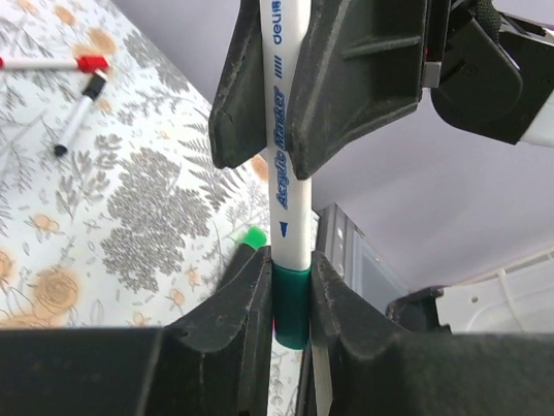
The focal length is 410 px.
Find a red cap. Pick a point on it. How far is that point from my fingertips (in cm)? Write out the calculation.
Where the fingertips would meet: pixel (291, 259), depth ≈ 14.9 cm
Red cap: pixel (89, 62), depth ≈ 36.3 cm
Ahead = object depth − fingertip depth = 36.3 − 14.9 = 21.4 cm
Right of the fingertips ≈ -18.5 cm
Down from the fingertips ≈ -15.2 cm
Distance = √(ahead² + right² + down²) = √(21.4² + (-18.5)² + (-15.2)²) = 32.1 cm
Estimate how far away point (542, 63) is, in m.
0.205
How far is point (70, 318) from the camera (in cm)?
26.1
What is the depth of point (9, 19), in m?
0.327
